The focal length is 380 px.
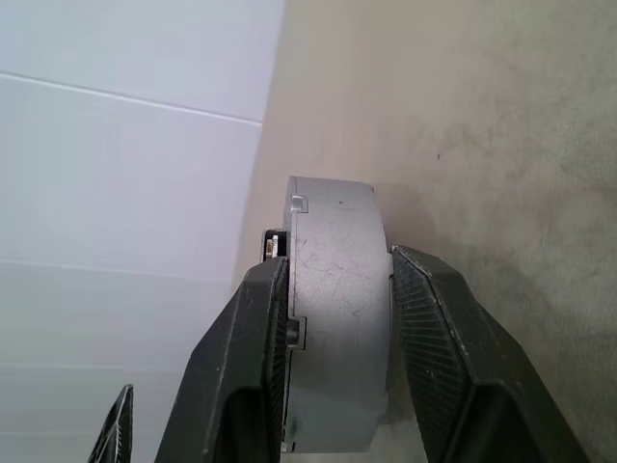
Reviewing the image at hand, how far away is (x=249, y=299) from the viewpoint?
7.3cm

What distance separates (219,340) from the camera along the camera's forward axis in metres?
0.067

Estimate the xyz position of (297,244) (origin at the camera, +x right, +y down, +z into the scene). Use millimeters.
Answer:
(-1, 3, 94)

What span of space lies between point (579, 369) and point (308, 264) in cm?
5.9

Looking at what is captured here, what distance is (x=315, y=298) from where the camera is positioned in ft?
0.284

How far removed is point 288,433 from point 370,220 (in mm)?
57

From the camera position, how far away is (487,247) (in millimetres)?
101

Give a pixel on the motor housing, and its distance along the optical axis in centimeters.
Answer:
(333, 319), 8.6 centimeters

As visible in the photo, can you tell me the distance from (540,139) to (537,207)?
0.017 metres

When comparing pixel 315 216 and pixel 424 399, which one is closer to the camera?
pixel 424 399

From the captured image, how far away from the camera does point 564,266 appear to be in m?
0.080

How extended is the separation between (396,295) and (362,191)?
0.117ft

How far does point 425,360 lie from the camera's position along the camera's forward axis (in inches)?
2.84

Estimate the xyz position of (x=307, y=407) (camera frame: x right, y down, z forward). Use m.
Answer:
(0.001, 0.041, 0.088)

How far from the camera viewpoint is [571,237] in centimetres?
7.9

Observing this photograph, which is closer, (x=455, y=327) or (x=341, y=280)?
(x=455, y=327)

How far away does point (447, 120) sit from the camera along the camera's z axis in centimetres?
12.6
